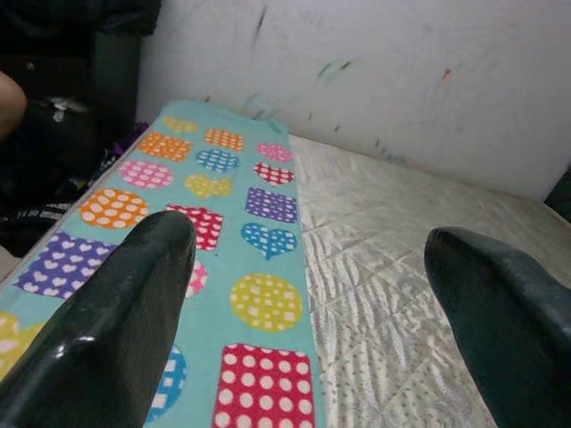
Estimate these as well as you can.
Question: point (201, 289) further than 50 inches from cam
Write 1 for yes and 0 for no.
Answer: 0

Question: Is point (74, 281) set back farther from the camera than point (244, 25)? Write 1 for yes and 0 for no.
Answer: 0

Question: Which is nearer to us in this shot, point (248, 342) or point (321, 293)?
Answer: Point (248, 342).

